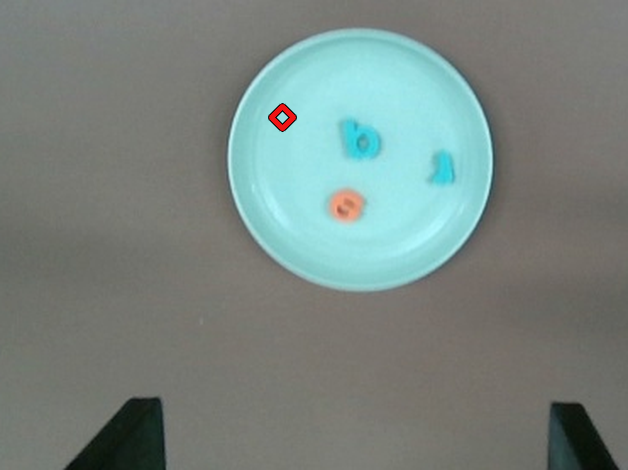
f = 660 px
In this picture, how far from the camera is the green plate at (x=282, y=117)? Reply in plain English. From the viewpoint of this photo, the green plate at (x=282, y=117) is 19.7 inches away.
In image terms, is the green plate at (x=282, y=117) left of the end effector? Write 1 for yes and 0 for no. 1
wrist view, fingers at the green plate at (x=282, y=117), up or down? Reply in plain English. In the camera picture, the vertical way to aim at the green plate at (x=282, y=117) is up.
